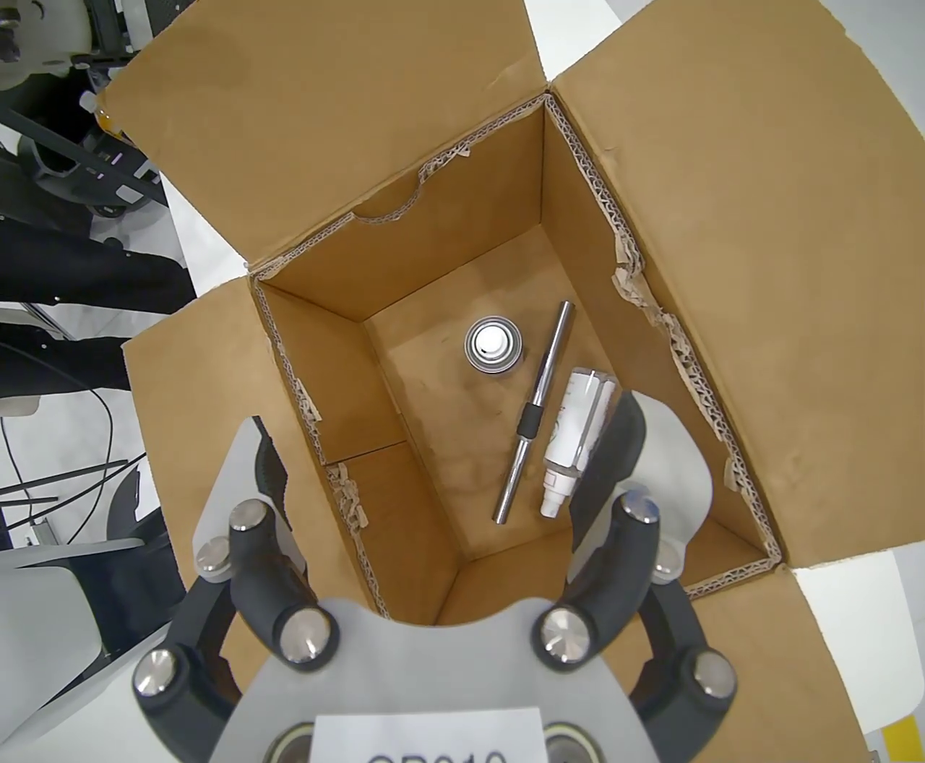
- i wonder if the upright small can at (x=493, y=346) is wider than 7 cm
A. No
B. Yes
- A
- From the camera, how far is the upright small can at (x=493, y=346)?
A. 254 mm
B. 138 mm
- A
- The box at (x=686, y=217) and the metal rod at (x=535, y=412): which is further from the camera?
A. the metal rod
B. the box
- A
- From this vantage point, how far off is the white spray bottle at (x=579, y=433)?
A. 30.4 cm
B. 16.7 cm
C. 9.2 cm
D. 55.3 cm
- A
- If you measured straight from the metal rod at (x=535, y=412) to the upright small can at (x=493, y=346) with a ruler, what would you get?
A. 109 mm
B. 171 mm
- A
